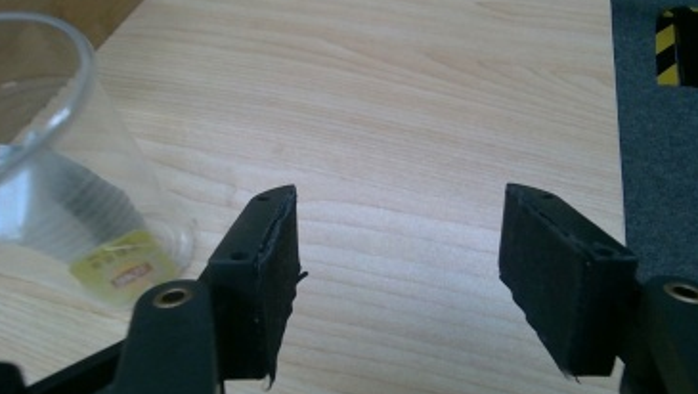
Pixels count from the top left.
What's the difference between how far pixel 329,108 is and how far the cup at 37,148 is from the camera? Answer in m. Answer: 0.129
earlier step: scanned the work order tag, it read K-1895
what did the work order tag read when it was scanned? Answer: K-1895
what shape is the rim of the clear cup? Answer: round
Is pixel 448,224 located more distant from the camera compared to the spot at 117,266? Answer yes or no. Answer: yes
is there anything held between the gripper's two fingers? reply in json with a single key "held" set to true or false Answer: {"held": false}
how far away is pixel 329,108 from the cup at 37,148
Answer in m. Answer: 0.146
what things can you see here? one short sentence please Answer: a clear plastic cup with something yellow and greyish-white in or behind it, a light wood surface, two black gripper fingers, and a dark grey surface with a yellow and black striped marking.
